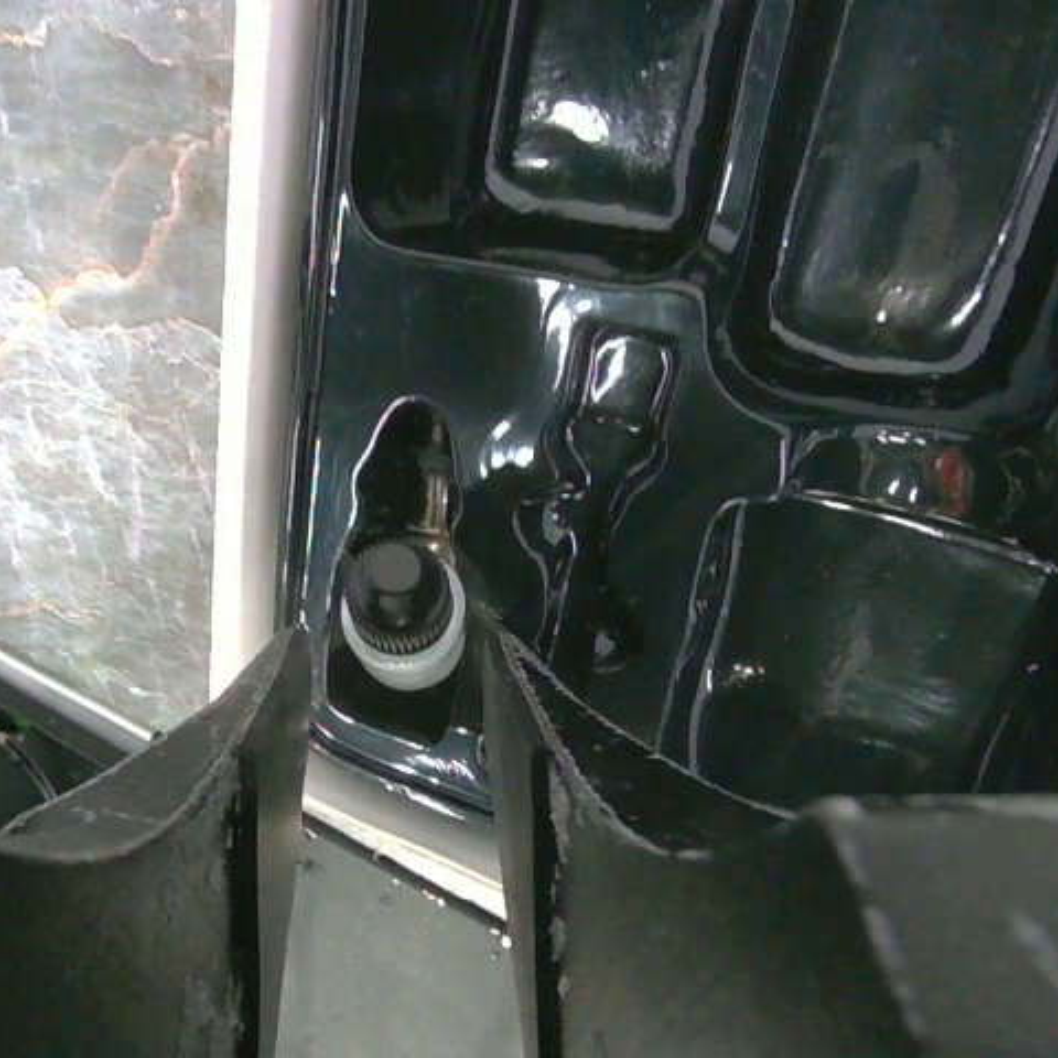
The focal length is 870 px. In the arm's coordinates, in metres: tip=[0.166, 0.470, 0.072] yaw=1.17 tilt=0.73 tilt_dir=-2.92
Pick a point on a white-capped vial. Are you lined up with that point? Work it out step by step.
White-capped vial: at (402, 596)
Where the gripper would land if lowered straight down: (399, 651)
Error right in the image ~ 0.003 m
Error up in the image ~ 0.012 m
Image right, in the arm's axes = (cos(yaw), sin(yaw)) = (cos(1.17), sin(1.17)) = (0.390, 0.921)
Image up, in the arm's axes = (-sin(yaw), cos(yaw)) = (-0.921, 0.390)
Move = error right * image right + error up * image up = 0.003 * (0.390, 0.921) + 0.012 * (-0.921, 0.390) = (-0.010, 0.007) m
Goal = tip + move = (0.166, 0.470) + (-0.010, 0.007) = (0.156, 0.477) m
Length of the move = sqrt((-0.010)**2 + 0.007**2) = 0.012 m
Lined up (within 0.02 m)? 0.012 < 0.02, so yes
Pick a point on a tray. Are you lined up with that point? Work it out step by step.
Tray: at (854, 243)
Where the gripper would land if lowered straight down: (399, 651)
Error right in the image ~ 0.062 m
Error up in the image ~ 0.066 m
Image right, in the arm's axes = (cos(yaw), sin(yaw)) = (cos(1.17), sin(1.17)) = (0.390, 0.921)
Image up, in the arm's axes = (-sin(yaw), cos(yaw)) = (-0.921, 0.390)
Move = error right * image right + error up * image up = 0.062 * (0.390, 0.921) + 0.066 * (-0.921, 0.390) = (-0.037, 0.083) m
Goal = tip + move = (0.166, 0.470) + (-0.037, 0.083) = (0.129, 0.553) m
Length of the move = sqrt((-0.037)**2 + 0.083**2) = 0.091 m
Lined up (within 0.02 m)? 0.091 >= 0.02, so no
